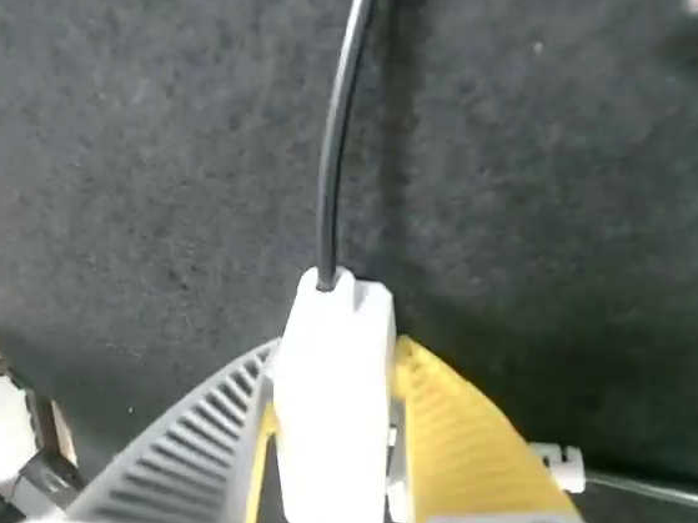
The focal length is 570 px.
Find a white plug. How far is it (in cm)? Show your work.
Position in the image: (334, 357)
Opposite edges: (274, 397), (389, 404)
Size in the image = sqrt((389 - 274)^2 + (404 - 397)^2) = 115 px
Physical size ≈ 2.2 cm
Distance from the camera = focal length * physical size / size in the image = 570 * 2.2 / 115 = 10.9 cm
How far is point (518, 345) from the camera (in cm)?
11.1
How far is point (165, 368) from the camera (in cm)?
17.1
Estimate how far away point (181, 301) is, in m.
0.148
